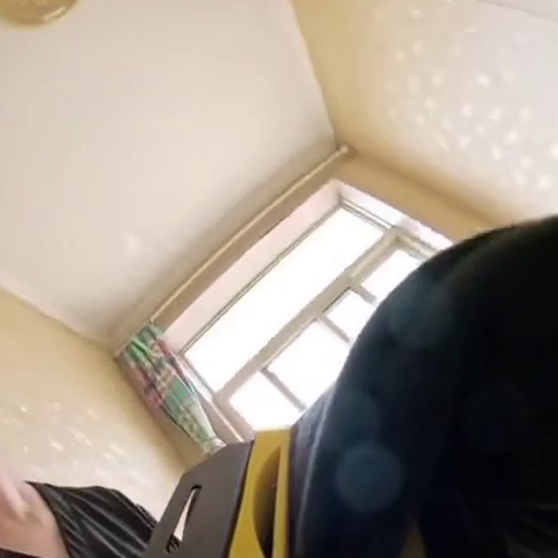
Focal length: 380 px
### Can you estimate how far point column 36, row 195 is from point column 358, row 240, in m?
1.879m

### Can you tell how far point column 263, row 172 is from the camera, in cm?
257.8cm

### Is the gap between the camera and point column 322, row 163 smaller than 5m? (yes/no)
yes

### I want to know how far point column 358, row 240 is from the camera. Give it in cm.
252.7cm

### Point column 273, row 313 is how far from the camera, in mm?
2410mm

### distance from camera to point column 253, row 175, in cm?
254.4cm

